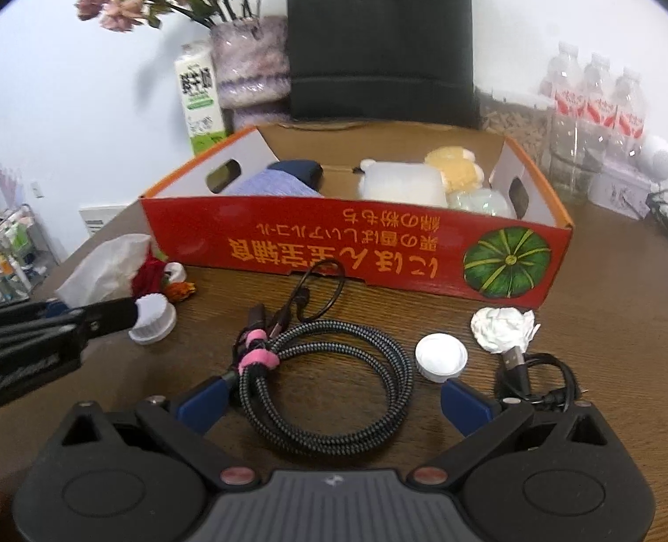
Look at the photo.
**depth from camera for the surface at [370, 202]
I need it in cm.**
18.8

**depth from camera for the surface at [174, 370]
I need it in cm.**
18.7

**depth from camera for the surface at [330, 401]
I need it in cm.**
16.5

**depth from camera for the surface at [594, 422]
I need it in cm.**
6.1

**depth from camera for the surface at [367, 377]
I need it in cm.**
17.6

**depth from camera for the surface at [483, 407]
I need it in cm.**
9.1

